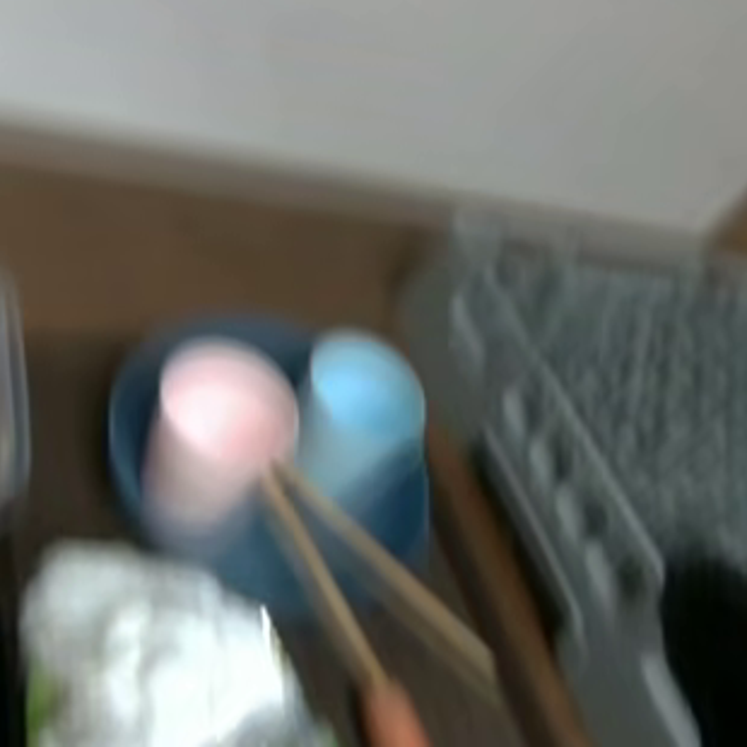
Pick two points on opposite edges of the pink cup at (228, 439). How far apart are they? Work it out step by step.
True size ≈ 7.4 cm
Edge pixels: (154, 425), (292, 451)
Apparent size = sqrt((292 - 154)^2 + (451 - 425)^2) = 140 px
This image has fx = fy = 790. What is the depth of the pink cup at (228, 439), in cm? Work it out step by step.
Depth = focal length * true size / apparent size = 790 * 7.4 / 140 = 41.8 cm
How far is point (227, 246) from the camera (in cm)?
66.4
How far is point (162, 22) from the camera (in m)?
0.629
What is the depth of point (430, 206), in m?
0.854
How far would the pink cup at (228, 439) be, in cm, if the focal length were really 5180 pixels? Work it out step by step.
Depth = focal length * true size / apparent size = 5180 * 7.4 / 140 = 273.8 cm
